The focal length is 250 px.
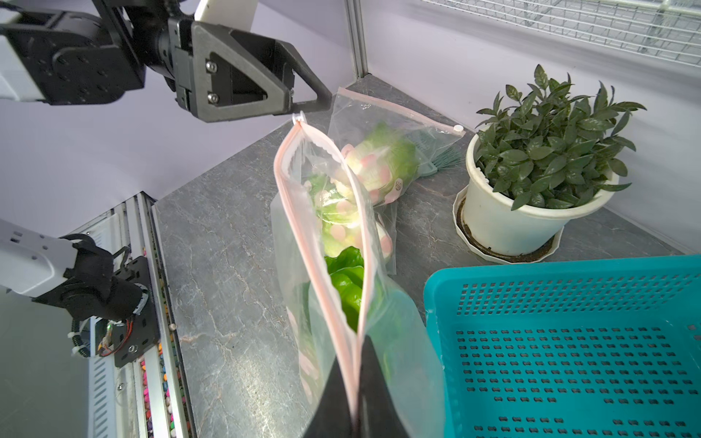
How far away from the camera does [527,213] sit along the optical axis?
287 millimetres

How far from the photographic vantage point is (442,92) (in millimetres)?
587

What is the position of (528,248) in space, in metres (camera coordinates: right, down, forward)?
(0.266, 0.050, 0.371)

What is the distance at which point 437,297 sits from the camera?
29.5 centimetres

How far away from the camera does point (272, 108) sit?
0.586 feet

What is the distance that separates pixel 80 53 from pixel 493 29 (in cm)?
54.8

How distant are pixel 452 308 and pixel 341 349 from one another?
0.311 metres

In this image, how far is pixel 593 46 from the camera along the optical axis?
0.337m

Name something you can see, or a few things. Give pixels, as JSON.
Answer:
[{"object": "white slider", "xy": [299, 116]}]

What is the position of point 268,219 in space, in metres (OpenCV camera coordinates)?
(-0.180, 0.013, 0.532)

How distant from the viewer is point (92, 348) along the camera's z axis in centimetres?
43.7

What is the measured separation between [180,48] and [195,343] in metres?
0.422

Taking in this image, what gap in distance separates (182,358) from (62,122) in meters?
0.504

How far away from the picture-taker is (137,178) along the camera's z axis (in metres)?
0.619

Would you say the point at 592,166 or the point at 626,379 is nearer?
the point at 592,166

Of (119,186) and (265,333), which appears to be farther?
(119,186)

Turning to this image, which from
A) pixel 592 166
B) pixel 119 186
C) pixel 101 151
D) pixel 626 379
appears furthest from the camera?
pixel 119 186

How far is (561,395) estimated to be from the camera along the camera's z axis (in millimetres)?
297
